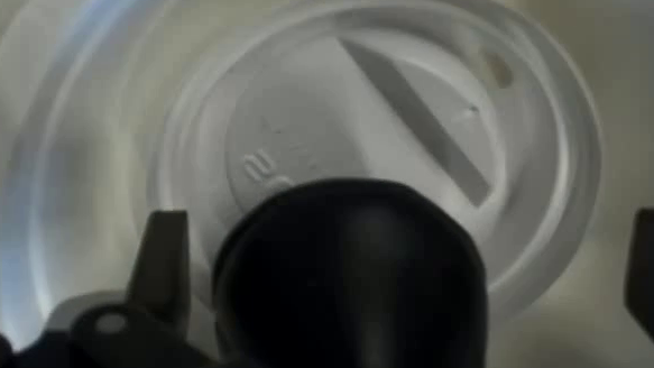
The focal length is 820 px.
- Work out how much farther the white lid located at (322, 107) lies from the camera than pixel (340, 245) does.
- 1.0 inches behind.
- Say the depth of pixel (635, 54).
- Pixel (635, 54) sits about 6.5 inches away.
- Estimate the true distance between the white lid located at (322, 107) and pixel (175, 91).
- It comes to 1.3 inches.
